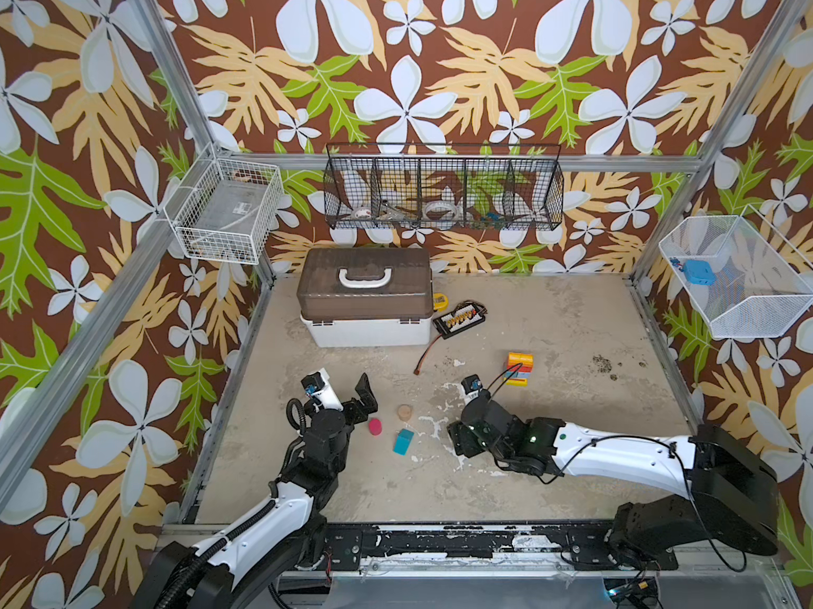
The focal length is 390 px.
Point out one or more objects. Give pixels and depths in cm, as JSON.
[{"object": "red black cable", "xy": [418, 370], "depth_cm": 101.2}, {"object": "black charging board", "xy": [467, 314], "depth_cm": 111.0}, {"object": "black base rail", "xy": [535, 546], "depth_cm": 76.5}, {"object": "white mesh basket", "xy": [742, 281], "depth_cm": 83.5}, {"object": "brown lid white toolbox", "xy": [369, 297], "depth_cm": 89.1}, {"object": "white wire basket", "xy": [225, 211], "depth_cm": 86.9}]
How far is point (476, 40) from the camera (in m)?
0.762
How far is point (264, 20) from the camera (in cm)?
73.8
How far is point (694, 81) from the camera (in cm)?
82.3
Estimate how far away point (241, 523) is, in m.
0.514
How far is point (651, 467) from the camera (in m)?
0.474
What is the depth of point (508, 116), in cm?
87.5
